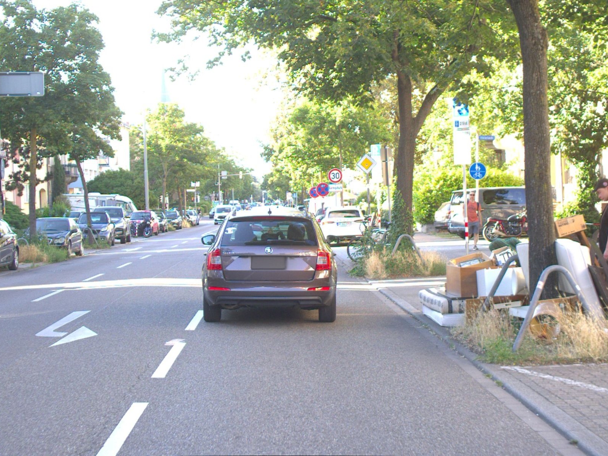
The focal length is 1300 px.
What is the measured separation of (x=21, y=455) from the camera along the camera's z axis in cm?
793

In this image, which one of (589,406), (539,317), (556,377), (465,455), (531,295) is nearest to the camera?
(465,455)

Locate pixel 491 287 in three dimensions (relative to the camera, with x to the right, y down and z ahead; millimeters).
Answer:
(2272, 714, 15838)

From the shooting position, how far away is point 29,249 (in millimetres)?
40577

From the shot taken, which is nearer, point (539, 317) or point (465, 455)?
point (465, 455)

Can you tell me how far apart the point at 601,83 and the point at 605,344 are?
88.2 feet

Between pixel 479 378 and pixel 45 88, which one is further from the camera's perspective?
pixel 45 88

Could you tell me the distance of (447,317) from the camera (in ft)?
53.6

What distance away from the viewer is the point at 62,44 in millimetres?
42597

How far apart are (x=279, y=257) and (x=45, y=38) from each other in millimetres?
27063

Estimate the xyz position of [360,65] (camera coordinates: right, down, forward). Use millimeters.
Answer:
(1128, -3257, 26248)

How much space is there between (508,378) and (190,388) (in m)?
2.79

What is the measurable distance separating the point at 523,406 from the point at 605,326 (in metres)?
2.60

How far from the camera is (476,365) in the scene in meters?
12.7

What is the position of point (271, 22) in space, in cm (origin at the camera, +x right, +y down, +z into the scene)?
(-66, -414, 2635)

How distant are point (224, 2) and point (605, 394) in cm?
1877

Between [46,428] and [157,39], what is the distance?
22.3m

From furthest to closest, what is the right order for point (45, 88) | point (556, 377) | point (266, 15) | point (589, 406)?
point (45, 88) > point (266, 15) > point (556, 377) > point (589, 406)

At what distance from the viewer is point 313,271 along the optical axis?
15742 mm

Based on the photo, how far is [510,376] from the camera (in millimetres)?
11705

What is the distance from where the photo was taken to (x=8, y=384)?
36.1 feet

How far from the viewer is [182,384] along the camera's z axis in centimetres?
1127

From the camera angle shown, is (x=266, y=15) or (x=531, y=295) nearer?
(x=531, y=295)
